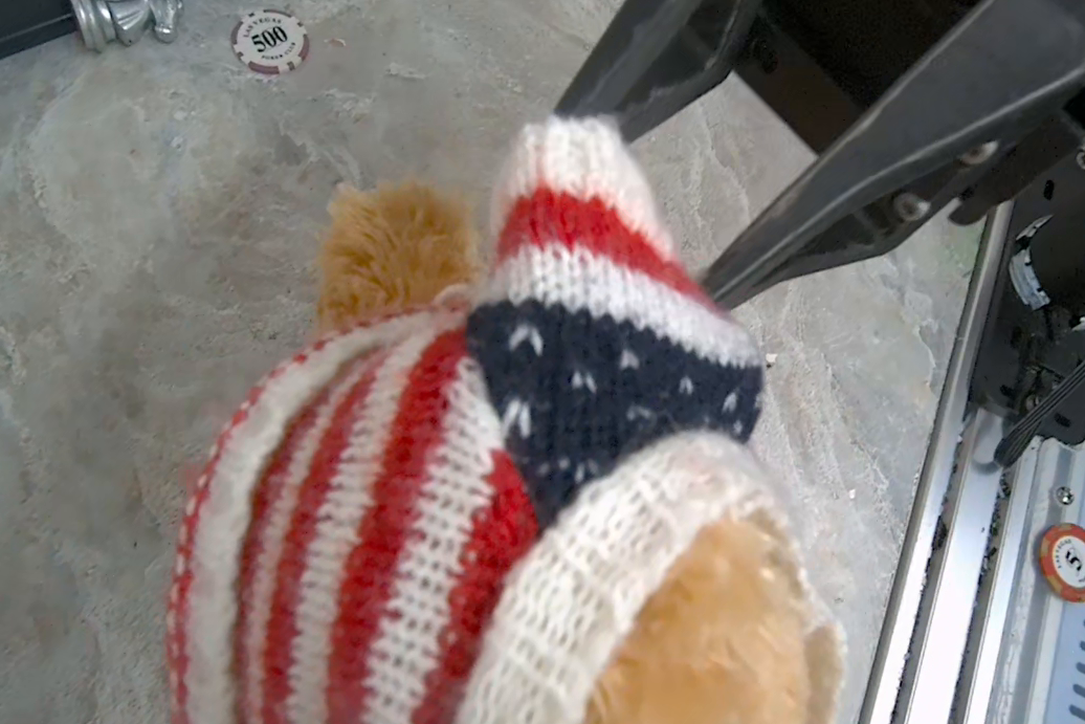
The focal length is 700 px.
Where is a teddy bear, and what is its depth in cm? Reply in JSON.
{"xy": [504, 651], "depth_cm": 7.1}
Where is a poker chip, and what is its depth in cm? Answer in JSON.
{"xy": [1069, 554], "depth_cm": 38.8}
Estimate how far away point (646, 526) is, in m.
0.077
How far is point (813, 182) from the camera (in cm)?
11.7
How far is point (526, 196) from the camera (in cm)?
9.4
